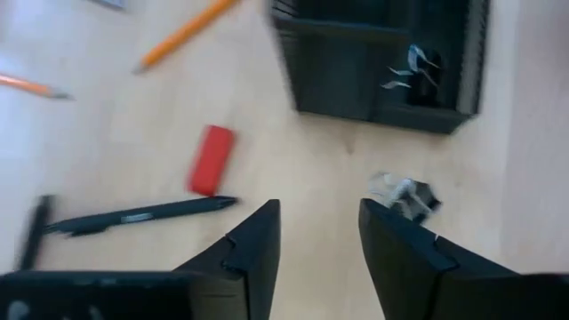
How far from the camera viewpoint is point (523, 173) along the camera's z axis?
180mm

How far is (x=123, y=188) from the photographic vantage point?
0.701ft

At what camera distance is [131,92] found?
0.754ft

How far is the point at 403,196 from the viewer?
0.592ft

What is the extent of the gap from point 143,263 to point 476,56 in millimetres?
253

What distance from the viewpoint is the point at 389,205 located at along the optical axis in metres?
0.18

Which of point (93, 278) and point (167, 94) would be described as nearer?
point (93, 278)

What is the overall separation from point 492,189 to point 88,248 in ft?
0.92

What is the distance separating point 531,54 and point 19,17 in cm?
42.2

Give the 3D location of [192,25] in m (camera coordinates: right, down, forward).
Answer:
(-0.076, -0.111, 0.231)

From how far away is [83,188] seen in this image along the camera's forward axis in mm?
218

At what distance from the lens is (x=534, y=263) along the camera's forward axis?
0.17m

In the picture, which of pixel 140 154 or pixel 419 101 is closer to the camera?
pixel 419 101

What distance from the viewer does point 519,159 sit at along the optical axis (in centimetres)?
18.2

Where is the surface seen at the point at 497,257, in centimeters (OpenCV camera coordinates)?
(12.7, 5.7, 17.2)

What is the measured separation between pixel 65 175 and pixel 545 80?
35.3cm

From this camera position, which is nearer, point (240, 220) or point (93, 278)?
point (93, 278)

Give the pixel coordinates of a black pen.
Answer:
[143, 216]
